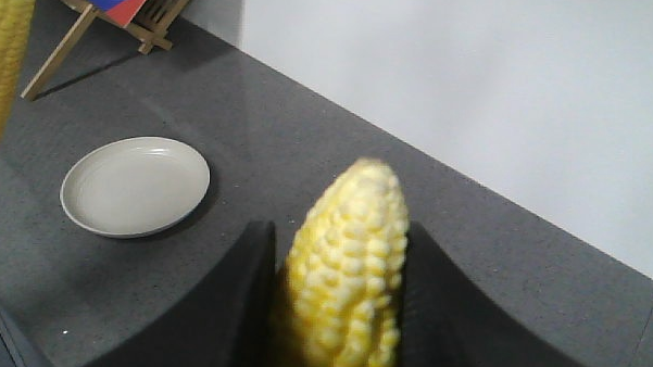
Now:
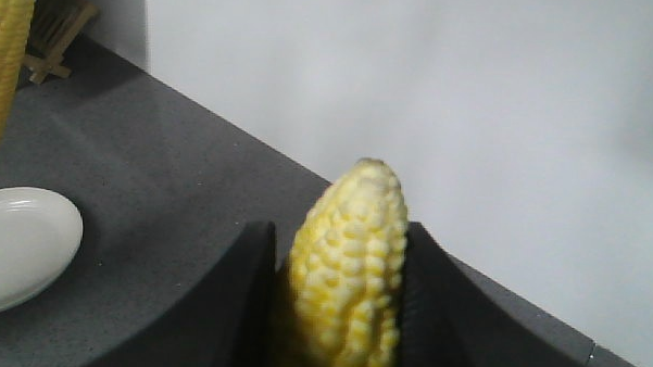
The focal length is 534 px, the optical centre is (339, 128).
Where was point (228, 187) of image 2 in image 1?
[326, 146]
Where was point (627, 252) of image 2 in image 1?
out of view
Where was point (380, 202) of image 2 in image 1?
moved
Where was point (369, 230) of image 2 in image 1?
moved
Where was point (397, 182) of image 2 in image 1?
moved
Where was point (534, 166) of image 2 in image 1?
[621, 125]
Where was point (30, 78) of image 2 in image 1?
[139, 49]
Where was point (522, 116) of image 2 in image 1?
[613, 79]
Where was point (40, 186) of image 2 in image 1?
[164, 138]
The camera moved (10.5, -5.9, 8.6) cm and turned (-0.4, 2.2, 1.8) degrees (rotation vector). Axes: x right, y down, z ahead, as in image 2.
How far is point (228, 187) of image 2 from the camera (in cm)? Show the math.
In image 1: (326, 146)
Lens distortion: small
Corrected for the turn = (326, 146) rotated by (0.4, -2.2, -1.8) degrees = (306, 143)
Parallax in x = 306 - 228 = 78 px
Pixels from centre = 306 - 339 = -33 px
Depth = (focal length * move right - pixels from centre * move ahead) / parallax = (534 * 10.5 - (-33) * 8.6) / 78 = (5607 - (-283.8)) / 78 = 5890.8 / 78 = 75.5 cm
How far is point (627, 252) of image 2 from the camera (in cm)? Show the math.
In image 1: out of view, so can't triangulate
Depth by eye ~ 54.7 cm
